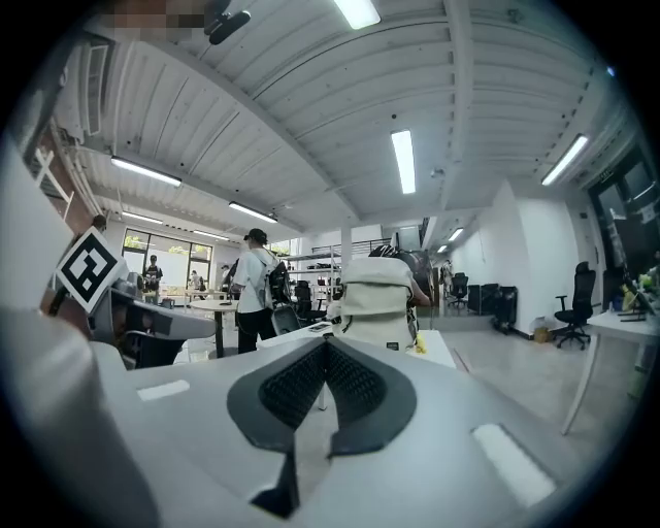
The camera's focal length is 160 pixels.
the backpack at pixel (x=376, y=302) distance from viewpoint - 0.57 m
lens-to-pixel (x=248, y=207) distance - 2.75 m
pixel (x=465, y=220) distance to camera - 3.48 m
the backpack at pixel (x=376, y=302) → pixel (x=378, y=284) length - 0.07 m
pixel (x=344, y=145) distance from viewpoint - 1.83 m
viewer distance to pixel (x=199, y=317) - 0.14 m
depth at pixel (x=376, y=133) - 1.59 m
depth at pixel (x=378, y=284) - 0.59 m
